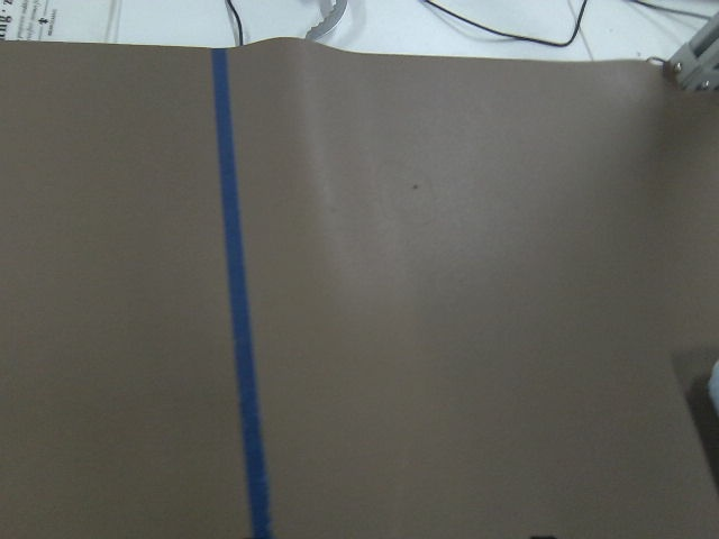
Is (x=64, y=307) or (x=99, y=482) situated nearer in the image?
(x=99, y=482)

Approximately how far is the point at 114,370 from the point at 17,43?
0.223m

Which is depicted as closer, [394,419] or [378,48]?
[394,419]

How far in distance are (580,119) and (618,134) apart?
0.033m

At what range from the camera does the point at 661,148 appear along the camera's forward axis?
0.412 m

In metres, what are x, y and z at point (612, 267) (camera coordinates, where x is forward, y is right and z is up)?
(0.353, 0.171, 0.003)

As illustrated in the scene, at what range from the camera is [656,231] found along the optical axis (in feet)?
1.229

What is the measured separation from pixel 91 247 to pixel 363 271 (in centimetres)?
15.1

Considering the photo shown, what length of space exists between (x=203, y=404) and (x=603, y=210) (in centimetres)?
29.7

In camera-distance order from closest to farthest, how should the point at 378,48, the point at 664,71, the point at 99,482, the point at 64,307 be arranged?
the point at 99,482 → the point at 64,307 → the point at 664,71 → the point at 378,48

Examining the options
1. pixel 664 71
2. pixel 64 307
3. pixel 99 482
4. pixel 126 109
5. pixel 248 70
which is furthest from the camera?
pixel 664 71

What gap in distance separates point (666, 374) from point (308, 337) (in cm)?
22.6

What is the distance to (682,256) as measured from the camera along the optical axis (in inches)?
14.57

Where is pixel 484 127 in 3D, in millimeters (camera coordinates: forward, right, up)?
(381, 91, 106)

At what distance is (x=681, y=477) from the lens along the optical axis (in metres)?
0.300

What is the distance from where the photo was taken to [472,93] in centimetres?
39.2

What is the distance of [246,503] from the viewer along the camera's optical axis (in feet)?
0.815

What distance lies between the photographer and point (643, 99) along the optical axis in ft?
1.411

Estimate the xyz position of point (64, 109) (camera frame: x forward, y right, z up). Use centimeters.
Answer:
(31.4, -17.8, 9.8)

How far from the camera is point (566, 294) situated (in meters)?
0.336

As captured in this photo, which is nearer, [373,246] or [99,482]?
[99,482]

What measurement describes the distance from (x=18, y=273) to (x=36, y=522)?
0.122 m

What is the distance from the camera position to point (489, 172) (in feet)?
1.196
